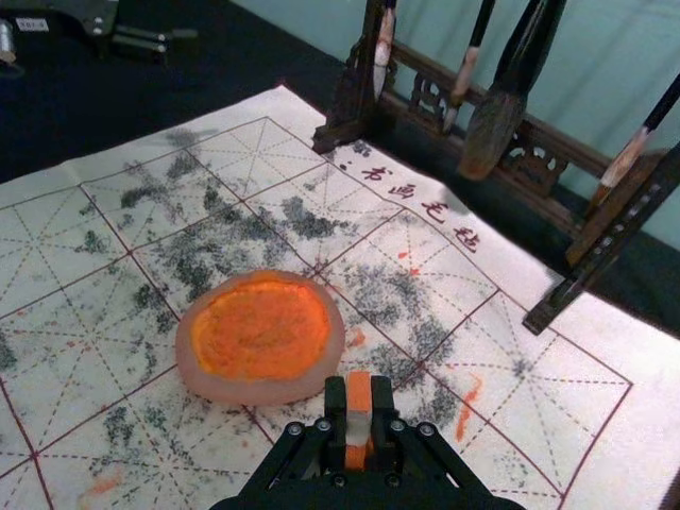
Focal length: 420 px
- Let me check the distance from the ink dish @ (260, 338) to the block @ (359, 409). [m] Roughly is fine.
- 0.12 m
- What's the distance from my viewpoint to the block @ (359, 409), in m? Roughly is fine.
- 0.15 m
- Is the ink dish @ (260, 338) nearer to the point the photo was taken from than pixel (440, 474)? Return a boolean.
- false
- Give me the depth of pixel (640, 166). [m] Roughly is fine.
- 0.23 m
- Tell me how far into the scene pixel (249, 170) sits, measured from the camera. [m] Roughly is fine.
- 0.38 m
